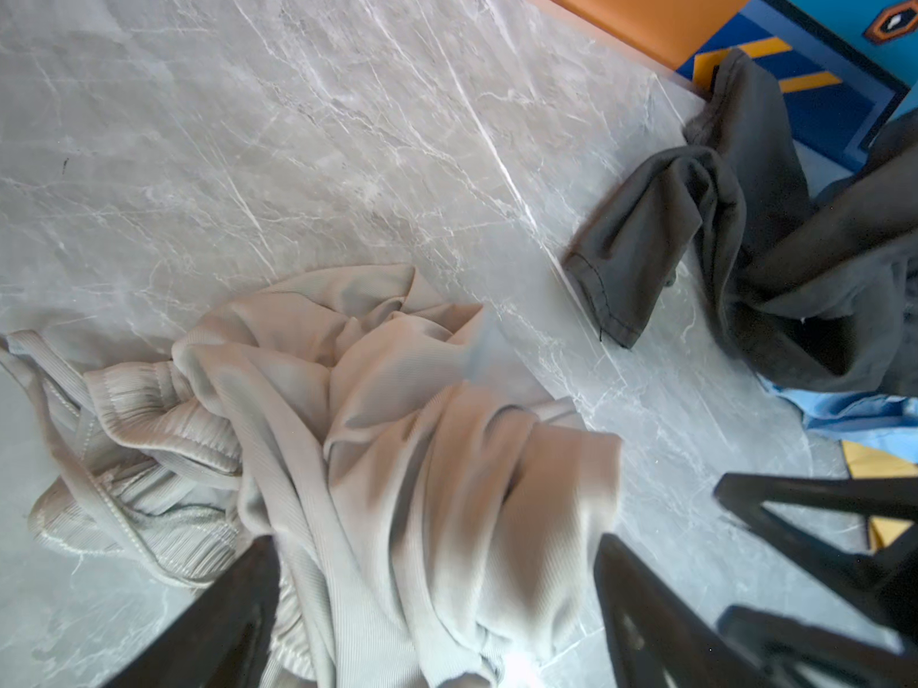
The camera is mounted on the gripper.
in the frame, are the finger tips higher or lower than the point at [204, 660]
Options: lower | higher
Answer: higher
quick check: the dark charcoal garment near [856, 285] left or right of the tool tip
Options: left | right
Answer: right
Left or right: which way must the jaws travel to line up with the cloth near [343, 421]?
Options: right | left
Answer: left
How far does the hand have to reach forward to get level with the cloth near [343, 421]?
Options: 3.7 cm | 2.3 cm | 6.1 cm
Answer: 6.1 cm
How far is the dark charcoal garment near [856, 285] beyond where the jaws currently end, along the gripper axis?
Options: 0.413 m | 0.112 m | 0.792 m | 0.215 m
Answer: 0.215 m
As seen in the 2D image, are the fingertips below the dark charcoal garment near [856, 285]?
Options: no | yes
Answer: yes
